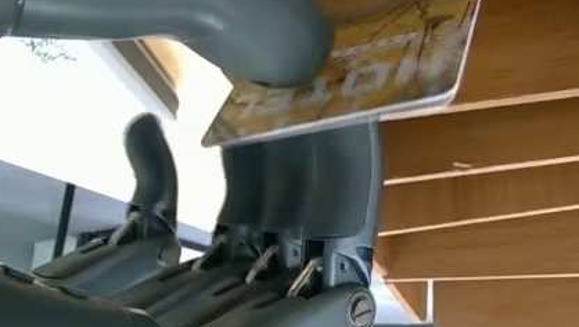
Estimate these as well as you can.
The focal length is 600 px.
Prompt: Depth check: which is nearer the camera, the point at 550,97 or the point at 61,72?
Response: the point at 550,97

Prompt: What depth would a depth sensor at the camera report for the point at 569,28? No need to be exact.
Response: 13 cm

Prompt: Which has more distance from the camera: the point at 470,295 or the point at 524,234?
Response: the point at 470,295

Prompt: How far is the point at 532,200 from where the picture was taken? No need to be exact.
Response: 16 cm

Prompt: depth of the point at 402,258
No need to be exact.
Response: 21 cm

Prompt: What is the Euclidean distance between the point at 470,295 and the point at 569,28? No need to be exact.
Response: 11 cm

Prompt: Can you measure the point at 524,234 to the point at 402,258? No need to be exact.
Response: 4 cm

